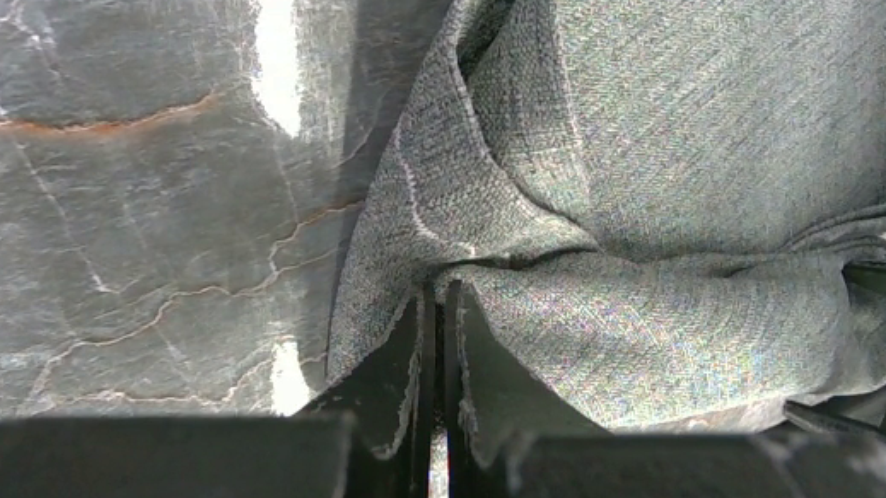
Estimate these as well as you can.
**Question:** how far do the fingers have to go forward to get to the cloth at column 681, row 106
A. 1.3 in
B. 2.4 in
C. 0.4 in
D. 0.7 in
**Answer:** B. 2.4 in

**Question:** What's the lateral misalignment of the cloth relative to the jaws?
A. 2.6 in to the right
B. 2.6 in to the left
**Answer:** A. 2.6 in to the right

